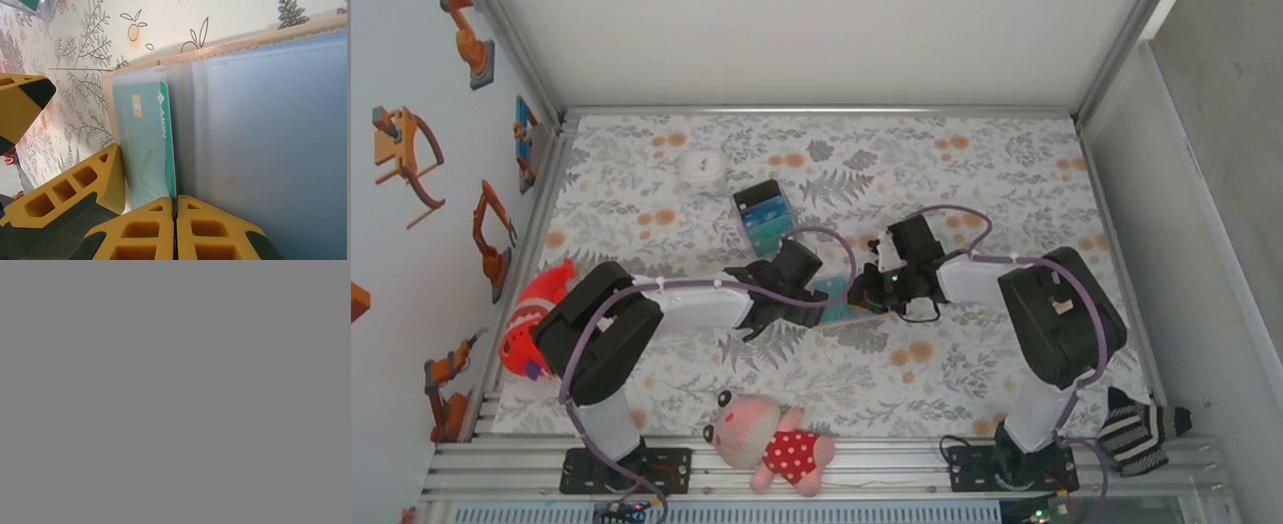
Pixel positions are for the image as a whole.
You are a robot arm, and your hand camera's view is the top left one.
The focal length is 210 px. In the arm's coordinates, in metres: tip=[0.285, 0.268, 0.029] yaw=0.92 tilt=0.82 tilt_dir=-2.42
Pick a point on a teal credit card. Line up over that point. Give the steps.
Teal credit card: pixel (147, 141)
Going straight down, the gripper lands at: (191, 197)
Offset right in the image: about -0.024 m
Offset up in the image: about 0.023 m
Image right, in the arm's axes = (cos(yaw), sin(yaw)) = (cos(0.92), sin(0.92)) = (0.606, 0.796)
Image up, in the arm's axes = (-sin(yaw), cos(yaw)) = (-0.796, 0.606)
Move = offset right * image right + offset up * image up = -0.024 * (0.606, 0.796) + 0.023 * (-0.796, 0.606) = (-0.033, -0.005) m
New position = tip + move = (0.285, 0.268) + (-0.033, -0.005) = (0.252, 0.263) m
Distance to move = sqrt((-0.033)^2 + (-0.005)^2) = 0.033 m
Lined up already (within 0.02 m)? 0.033 >= 0.02, so no
